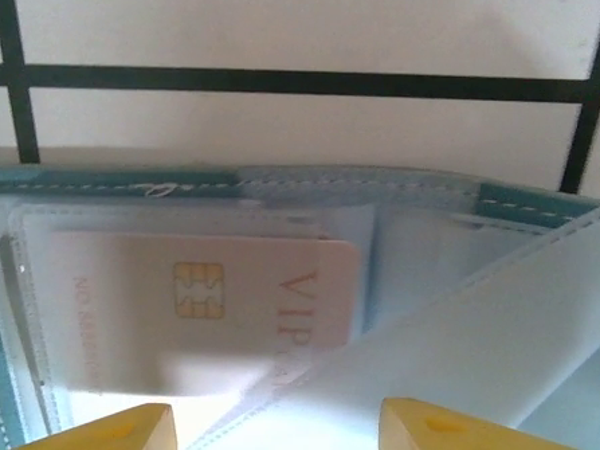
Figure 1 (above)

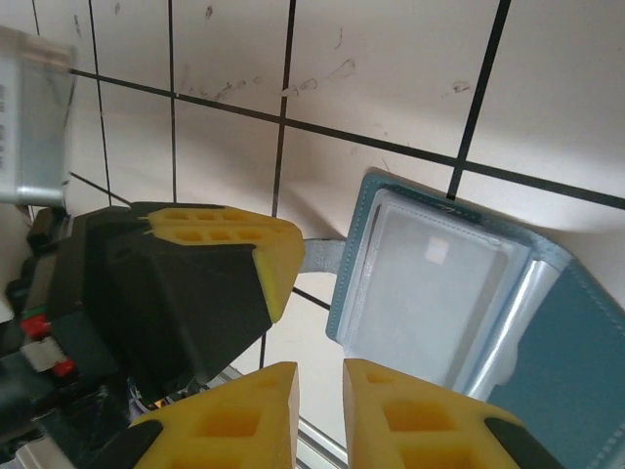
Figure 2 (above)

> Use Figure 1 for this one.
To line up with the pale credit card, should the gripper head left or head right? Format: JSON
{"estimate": "left"}
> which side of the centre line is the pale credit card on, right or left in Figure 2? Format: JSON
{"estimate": "right"}
